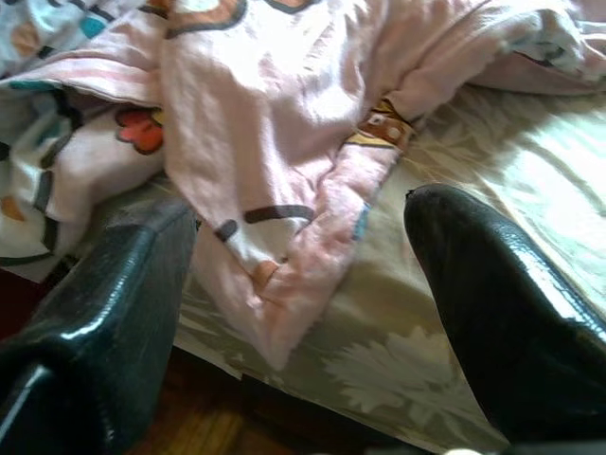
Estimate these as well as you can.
- At what distance from the camera does pixel [133, 190] appear in cm?
- 32.4 cm
- How far off is the pale floral sheet @ [398, 352] from whoever took this picture in cm?
- 30.0 cm
- Guess how far pixel [507, 199] is from the lens. Measure in cm.
- 31.0 cm
- What's the straight distance from the pale floral sheet @ [398, 352] over to pixel [13, 145] in cm?
- 35.1 cm
